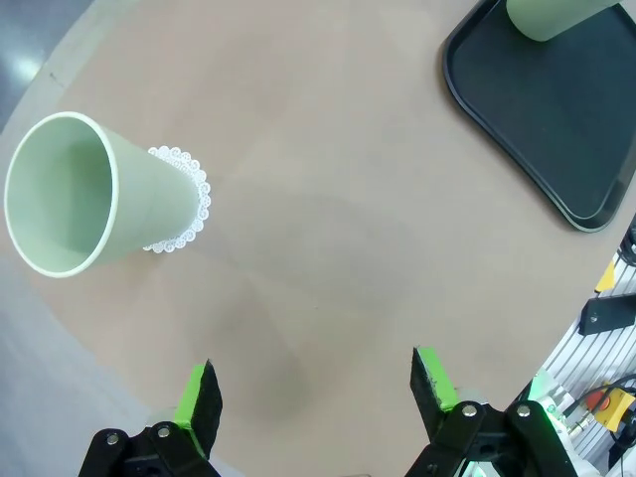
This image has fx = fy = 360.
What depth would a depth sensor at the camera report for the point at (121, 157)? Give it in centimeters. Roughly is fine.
16 centimetres.
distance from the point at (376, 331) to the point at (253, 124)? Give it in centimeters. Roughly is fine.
22 centimetres.
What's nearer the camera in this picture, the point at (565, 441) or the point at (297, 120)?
The point at (297, 120).
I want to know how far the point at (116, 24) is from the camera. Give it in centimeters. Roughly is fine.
30 centimetres.
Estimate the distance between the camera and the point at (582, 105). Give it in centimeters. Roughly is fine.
30 centimetres.
